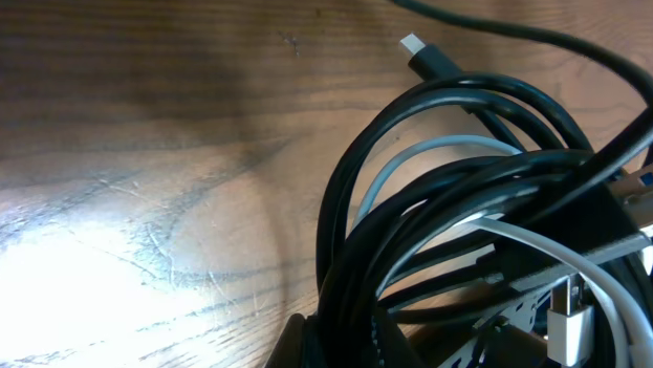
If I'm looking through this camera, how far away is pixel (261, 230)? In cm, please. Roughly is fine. 19 centimetres
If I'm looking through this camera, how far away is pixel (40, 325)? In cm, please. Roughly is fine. 14 centimetres
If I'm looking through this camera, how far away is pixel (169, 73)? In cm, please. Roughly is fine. 14 centimetres
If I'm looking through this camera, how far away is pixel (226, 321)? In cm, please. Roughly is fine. 20 centimetres
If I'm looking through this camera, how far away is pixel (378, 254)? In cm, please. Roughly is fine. 9 centimetres
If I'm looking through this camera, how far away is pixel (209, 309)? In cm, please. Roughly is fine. 19 centimetres
